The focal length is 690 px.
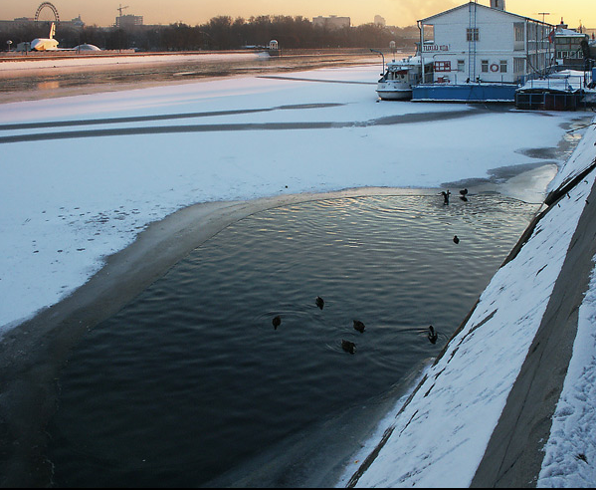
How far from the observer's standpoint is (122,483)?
21.4ft

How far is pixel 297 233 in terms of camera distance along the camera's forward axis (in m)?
14.3

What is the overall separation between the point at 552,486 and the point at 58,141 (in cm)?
2370

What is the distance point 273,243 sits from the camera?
1369 centimetres

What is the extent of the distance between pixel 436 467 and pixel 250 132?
2264cm

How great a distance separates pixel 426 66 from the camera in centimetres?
4795

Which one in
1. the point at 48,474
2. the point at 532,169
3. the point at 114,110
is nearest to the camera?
the point at 48,474

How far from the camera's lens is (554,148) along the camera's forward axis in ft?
75.7

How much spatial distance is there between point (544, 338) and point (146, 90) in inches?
1797

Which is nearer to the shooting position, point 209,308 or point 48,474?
point 48,474

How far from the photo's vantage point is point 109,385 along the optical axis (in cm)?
836

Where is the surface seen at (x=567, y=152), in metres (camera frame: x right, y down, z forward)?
(8.69, -2.96, 22.15)

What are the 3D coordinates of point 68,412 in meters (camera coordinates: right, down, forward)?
(-2.56, 1.87, 7.81)

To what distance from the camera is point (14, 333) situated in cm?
973

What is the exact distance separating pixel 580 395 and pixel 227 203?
1267cm

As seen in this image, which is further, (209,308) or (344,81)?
(344,81)

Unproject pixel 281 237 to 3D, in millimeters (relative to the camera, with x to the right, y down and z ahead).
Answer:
(-341, -151, 14048)

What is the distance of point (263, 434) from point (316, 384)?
1.17 metres

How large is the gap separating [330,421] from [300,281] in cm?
425

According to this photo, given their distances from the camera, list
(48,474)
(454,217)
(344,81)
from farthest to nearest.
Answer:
(344,81) → (454,217) → (48,474)

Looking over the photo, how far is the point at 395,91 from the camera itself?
42.5 meters

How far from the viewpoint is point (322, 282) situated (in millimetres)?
11446

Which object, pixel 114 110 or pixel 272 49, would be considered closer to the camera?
pixel 114 110
